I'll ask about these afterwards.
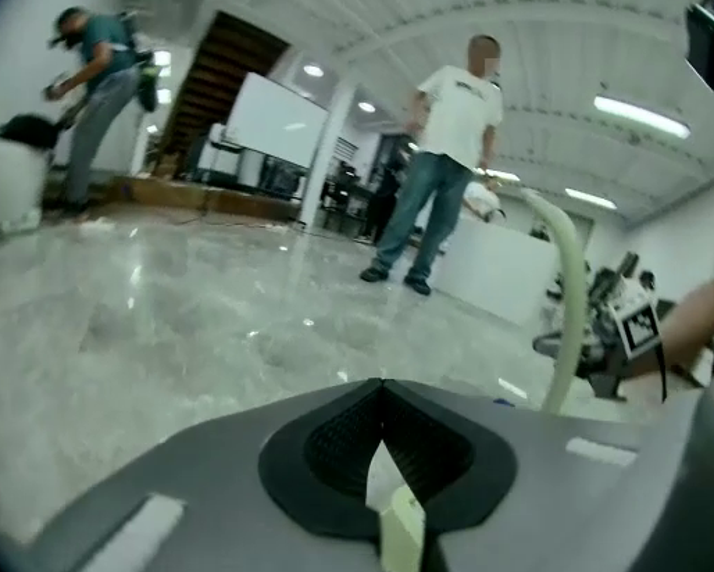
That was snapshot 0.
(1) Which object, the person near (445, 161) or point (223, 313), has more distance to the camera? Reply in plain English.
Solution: The person near (445, 161) is more distant.
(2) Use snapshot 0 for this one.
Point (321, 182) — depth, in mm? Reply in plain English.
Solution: The camera is 3017 mm from point (321, 182).
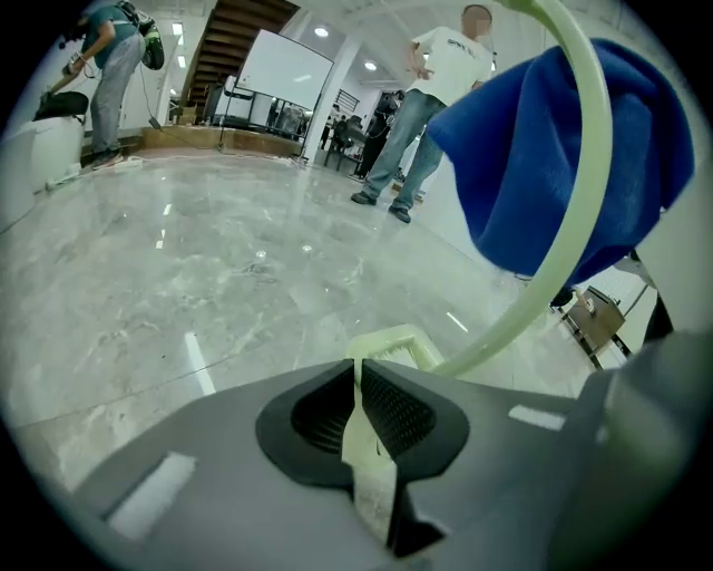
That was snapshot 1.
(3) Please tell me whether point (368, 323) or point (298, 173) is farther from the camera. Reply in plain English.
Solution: Point (298, 173) is further.
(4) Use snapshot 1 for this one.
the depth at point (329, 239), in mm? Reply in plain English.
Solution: 491 mm from the camera.
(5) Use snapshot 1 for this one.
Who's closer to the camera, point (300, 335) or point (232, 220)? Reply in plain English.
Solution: Point (300, 335) is closer.
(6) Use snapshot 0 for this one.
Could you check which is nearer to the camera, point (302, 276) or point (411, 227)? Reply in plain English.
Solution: Point (302, 276) sits closer.
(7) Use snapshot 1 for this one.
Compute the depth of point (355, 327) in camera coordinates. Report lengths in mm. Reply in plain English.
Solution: Around 279 mm.
